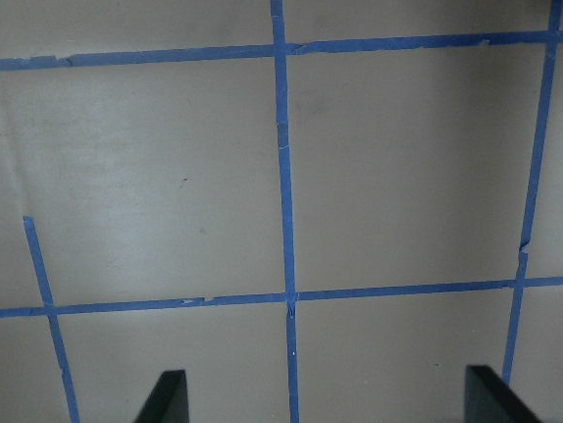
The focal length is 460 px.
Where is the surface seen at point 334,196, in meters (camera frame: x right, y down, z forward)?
(0.051, -0.014, 0.434)

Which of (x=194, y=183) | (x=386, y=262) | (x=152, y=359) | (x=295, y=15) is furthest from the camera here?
(x=152, y=359)

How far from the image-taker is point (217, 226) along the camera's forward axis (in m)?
0.442

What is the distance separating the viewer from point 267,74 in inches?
15.60

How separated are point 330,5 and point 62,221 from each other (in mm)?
313

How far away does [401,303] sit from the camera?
0.474m

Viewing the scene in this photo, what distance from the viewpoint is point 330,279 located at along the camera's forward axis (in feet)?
1.519

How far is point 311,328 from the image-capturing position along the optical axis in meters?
0.481

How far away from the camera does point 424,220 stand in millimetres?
444

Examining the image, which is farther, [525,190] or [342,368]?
[342,368]

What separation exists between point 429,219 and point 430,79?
131 mm

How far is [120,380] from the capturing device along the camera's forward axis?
1.638 ft

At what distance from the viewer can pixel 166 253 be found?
0.451 metres

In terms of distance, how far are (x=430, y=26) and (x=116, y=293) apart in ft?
1.271

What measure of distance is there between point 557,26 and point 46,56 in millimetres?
437

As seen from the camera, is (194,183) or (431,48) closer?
(431,48)

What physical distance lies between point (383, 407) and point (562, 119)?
0.356 meters

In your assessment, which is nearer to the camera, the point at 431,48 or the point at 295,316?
the point at 431,48

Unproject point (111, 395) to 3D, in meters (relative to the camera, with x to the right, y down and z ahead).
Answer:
(-0.188, 0.203, 0.505)

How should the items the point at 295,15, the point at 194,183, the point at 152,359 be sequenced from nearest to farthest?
1. the point at 295,15
2. the point at 194,183
3. the point at 152,359

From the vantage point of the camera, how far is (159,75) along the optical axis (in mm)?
395

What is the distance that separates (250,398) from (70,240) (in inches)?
10.12

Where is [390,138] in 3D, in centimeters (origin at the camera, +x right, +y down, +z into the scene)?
(10.0, -6.6, 41.6)
